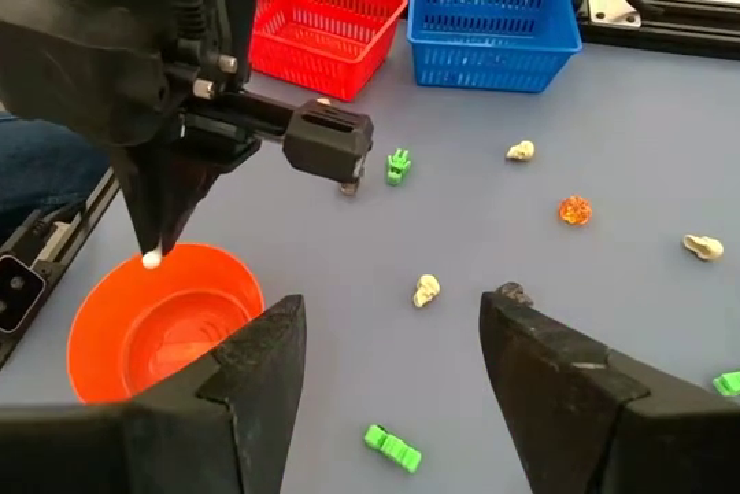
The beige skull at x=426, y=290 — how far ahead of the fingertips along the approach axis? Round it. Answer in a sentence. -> Moving straight along its axis, the tool tip reaches the level of the beige skull at x=426, y=290 after 7 inches.
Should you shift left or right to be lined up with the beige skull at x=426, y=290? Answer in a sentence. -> For alignment with the beige skull at x=426, y=290, the direction of travel is right.
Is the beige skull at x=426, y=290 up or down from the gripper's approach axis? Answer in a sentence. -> To aim directly at the beige skull at x=426, y=290, the end effector must shift, in its own frame, down.
